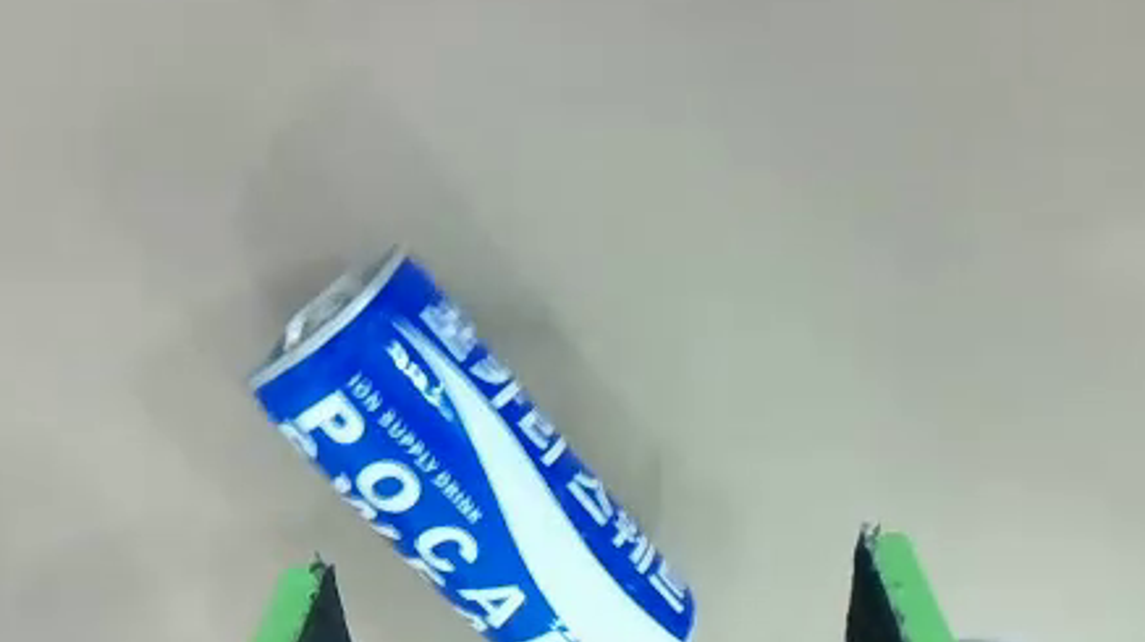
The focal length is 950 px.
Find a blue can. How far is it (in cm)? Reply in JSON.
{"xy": [383, 383], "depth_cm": 19.8}
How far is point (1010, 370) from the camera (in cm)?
29.8
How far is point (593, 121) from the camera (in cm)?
25.1
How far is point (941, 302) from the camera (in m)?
0.286
